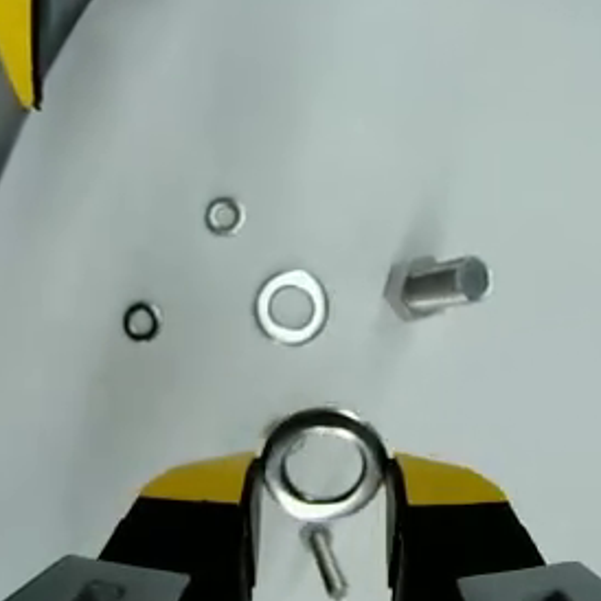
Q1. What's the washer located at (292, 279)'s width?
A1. About 3.6 centimeters.

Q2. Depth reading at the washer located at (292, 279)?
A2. About 22.9 centimeters.

